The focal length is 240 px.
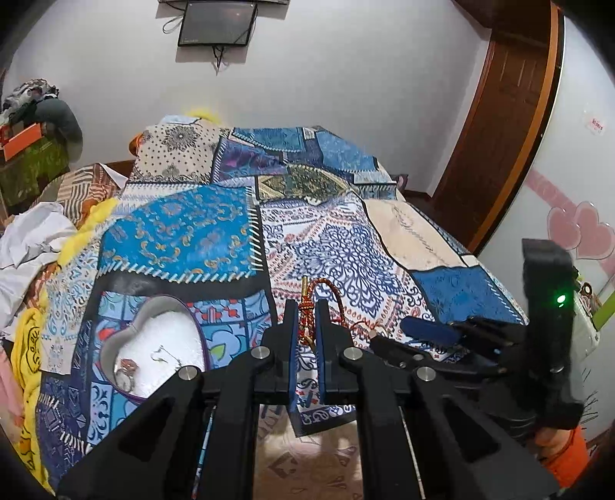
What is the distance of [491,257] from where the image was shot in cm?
103.0

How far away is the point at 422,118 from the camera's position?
155.9 cm

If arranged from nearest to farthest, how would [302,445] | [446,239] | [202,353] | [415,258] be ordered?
[302,445]
[202,353]
[415,258]
[446,239]

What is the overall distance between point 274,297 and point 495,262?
1.311 m

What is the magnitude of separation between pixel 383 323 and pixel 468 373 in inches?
4.13

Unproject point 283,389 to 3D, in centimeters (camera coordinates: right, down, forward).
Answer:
(-0.8, 4.6, 6.7)

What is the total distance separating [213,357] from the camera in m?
0.182

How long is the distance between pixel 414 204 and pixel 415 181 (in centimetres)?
21.7

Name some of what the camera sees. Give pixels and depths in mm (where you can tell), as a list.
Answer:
- heart-shaped jewelry box (153, 346): 153 mm
- small dark screen (216, 23)
- ring (125, 375)

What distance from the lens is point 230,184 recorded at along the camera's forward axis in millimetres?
454

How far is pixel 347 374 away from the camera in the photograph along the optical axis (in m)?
0.071

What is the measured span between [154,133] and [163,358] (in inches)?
23.45

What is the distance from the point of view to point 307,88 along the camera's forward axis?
123.5 centimetres

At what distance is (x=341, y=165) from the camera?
2.384 feet

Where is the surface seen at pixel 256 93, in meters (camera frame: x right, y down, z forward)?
(-0.309, -0.926, 1.175)

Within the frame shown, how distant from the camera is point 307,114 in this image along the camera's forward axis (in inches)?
53.70

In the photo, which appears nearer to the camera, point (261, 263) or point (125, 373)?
point (125, 373)

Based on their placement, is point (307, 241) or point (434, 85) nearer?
point (307, 241)
